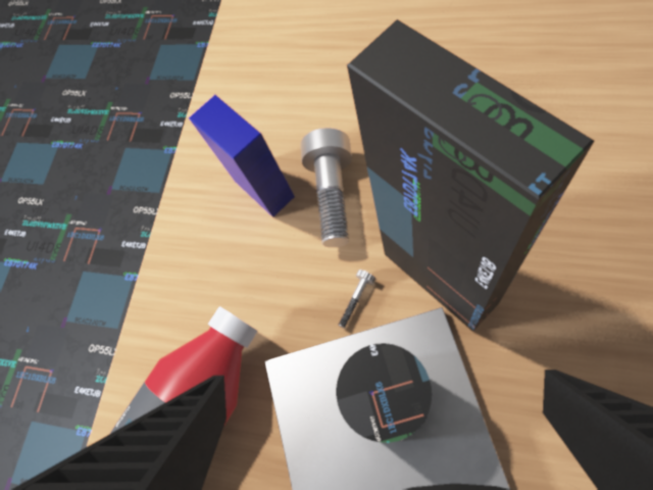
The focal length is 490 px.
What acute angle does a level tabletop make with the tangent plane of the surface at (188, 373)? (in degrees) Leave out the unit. 28
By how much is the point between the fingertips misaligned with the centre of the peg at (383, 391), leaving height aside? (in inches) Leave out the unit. 0.4
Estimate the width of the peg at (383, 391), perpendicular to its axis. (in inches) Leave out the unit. 1.9
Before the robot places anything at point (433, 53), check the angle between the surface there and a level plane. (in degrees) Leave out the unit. 0
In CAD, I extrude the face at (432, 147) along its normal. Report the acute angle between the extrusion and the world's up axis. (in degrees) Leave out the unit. 90
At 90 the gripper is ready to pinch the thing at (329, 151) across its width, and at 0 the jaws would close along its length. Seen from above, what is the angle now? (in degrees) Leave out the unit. 86
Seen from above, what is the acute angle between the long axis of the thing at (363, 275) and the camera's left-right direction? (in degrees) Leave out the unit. 62
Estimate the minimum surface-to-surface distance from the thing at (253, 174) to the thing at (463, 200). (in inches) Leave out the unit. 3.4
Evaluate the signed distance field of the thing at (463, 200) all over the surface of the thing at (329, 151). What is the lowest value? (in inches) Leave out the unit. 0.9
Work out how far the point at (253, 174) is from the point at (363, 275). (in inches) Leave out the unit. 4.0
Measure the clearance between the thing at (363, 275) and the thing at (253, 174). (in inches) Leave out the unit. 3.2
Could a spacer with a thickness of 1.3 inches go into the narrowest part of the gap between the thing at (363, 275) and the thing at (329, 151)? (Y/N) N
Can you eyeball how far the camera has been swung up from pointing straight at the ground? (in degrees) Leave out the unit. 24
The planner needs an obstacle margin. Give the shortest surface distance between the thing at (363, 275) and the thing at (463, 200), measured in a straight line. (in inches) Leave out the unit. 0.7
